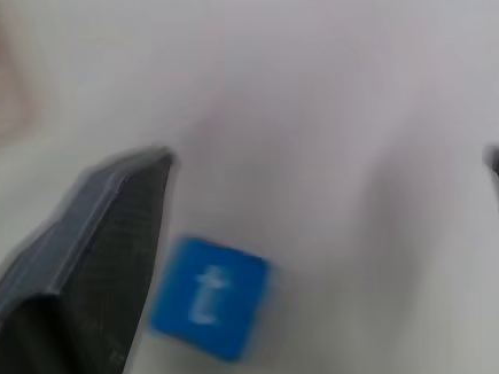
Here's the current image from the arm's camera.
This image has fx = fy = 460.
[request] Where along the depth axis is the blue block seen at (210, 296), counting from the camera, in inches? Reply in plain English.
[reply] The blue block seen at (210, 296) lies at roughly 5.0 in from the camera.
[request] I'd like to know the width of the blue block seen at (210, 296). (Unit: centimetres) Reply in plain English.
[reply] A grasp on the blue block seen at (210, 296) requires a jaw opening of about 2.8 cm.
